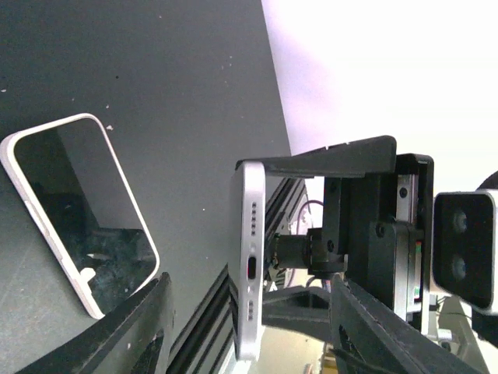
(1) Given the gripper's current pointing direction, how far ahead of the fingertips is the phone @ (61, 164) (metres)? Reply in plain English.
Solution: The remaining forward travel before the fingers are even with the phone @ (61, 164) is 0.121 m.
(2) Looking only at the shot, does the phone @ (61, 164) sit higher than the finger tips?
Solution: Yes.
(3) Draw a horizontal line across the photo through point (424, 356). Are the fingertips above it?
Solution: Yes.
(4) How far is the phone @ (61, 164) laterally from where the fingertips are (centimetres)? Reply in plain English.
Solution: The left/right displacement of the phone @ (61, 164) relative to the tool tip is 13.2 cm left.
